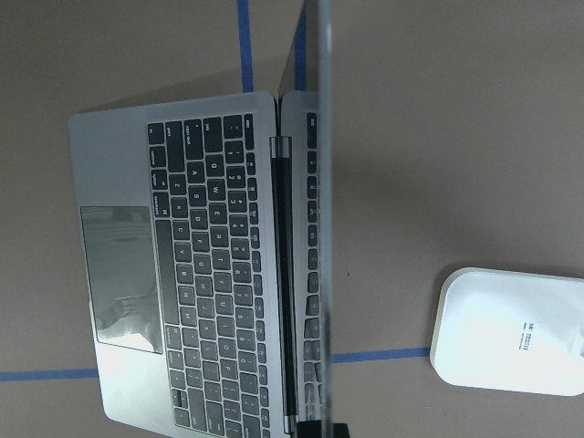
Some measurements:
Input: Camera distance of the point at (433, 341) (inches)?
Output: 16.9
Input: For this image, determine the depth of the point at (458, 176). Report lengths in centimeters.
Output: 40.5
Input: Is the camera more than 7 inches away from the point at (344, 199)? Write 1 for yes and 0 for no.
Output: 1
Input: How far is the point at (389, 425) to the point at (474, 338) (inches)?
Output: 5.1
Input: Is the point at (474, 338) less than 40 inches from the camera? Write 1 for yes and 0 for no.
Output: 1
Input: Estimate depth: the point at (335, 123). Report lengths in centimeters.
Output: 39.8
